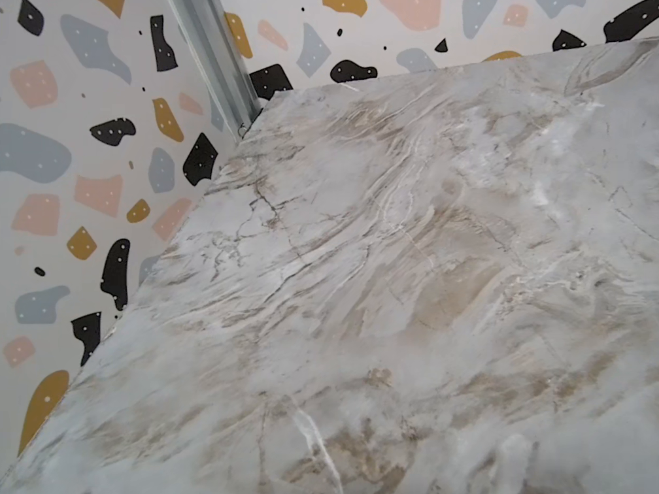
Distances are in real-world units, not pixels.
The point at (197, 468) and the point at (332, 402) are 6.9 cm apart.
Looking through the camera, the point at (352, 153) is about 36.5 cm away.
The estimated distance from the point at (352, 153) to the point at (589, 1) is 22.8 cm.
